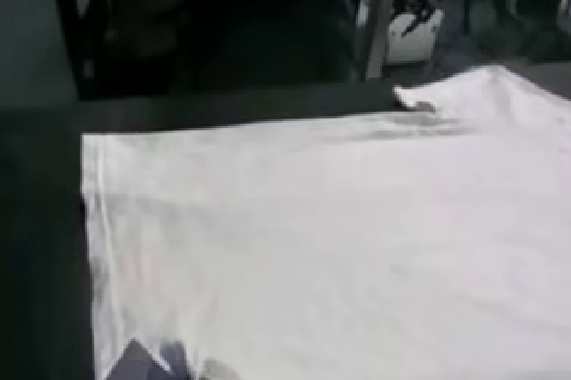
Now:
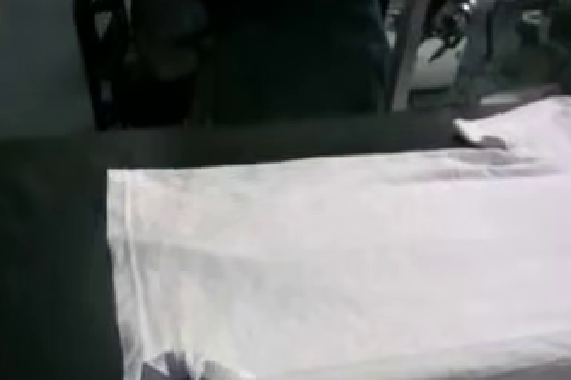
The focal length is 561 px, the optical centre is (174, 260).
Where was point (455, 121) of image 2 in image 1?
[395, 89]
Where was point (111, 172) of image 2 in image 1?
[85, 136]
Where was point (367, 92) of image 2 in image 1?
[335, 66]
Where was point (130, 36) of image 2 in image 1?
[110, 13]
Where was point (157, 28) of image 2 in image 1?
[136, 5]
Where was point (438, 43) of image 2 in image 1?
[411, 18]
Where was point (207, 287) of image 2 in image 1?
[166, 229]
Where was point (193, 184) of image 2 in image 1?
[159, 145]
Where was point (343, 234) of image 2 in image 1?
[286, 185]
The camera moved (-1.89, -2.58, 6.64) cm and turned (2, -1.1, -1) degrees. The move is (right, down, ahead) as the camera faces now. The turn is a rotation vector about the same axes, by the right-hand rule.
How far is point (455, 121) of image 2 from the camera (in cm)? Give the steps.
In image 1: (395, 89)
Lens distortion: small
Without the rotation = (395, 89) rotated by (-2, 1.1, 1) degrees = (408, 113)
Shift in x = 408 − 455 = -47 px
Pixels from centre = 408 − 174 = 234 px
Depth = (focal length × move right − pixels from centre × move ahead) / shift = (561 × (-1.89) − 234 × 6.64) / (-47) = (-1060.29 − 1553.76) / (-47) = -2614.05 / (-47) = 55.6 cm
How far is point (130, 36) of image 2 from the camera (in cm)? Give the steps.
In image 1: (110, 13)
Lens distortion: small
Without the rotation = (110, 13) rotated by (-2, 1.1, 1) degrees = (126, 36)
Shift in x = 126 − 130 = -4 px, too small to triangulate
Depth ≈ 160.0 cm
